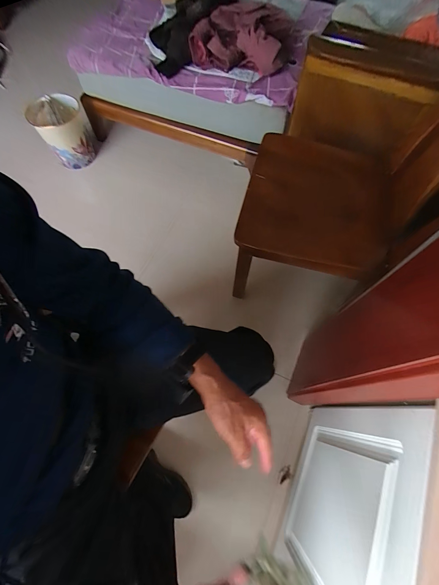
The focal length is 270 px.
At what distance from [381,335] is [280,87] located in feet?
3.210

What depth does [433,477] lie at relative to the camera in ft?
1.153

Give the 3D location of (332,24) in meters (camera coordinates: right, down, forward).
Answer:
(0.425, -1.010, 1.029)

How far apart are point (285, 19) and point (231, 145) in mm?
461

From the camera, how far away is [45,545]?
377 mm

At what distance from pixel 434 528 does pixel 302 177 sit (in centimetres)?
81.0

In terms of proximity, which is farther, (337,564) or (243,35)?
(243,35)

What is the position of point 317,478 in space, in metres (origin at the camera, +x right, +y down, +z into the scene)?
(0.283, 0.538, 0.789)

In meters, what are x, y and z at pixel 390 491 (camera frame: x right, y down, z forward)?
(0.272, 0.316, 0.435)

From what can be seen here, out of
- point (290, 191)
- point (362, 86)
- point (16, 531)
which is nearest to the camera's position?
point (16, 531)

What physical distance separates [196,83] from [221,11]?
1.033ft

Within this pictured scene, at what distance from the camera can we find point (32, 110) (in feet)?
4.397

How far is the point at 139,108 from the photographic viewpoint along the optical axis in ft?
4.238

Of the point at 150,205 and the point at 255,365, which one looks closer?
the point at 255,365

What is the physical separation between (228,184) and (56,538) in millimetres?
1499

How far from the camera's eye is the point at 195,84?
3.714ft

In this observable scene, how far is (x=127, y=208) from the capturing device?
1864 mm

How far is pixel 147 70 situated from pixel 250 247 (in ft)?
3.311

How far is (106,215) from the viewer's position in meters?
1.909

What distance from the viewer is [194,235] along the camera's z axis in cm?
183.0

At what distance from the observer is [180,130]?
1305mm

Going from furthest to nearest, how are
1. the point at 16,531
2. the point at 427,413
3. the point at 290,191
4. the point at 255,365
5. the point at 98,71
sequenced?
the point at 98,71
the point at 290,191
the point at 255,365
the point at 427,413
the point at 16,531

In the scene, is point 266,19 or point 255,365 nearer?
point 255,365
